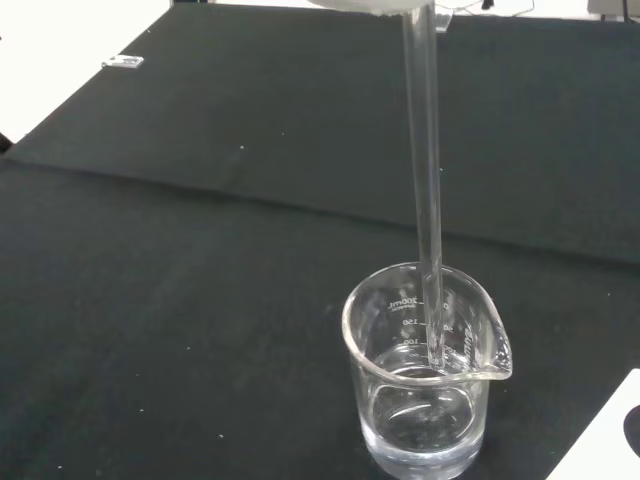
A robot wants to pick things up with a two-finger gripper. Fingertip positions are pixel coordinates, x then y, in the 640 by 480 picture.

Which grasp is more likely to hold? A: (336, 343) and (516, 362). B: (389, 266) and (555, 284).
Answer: A

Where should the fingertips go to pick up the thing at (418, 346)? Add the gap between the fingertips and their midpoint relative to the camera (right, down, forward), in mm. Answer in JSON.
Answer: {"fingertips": [[326, 354], [524, 362]], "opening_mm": 90, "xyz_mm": [46, 54, 284]}

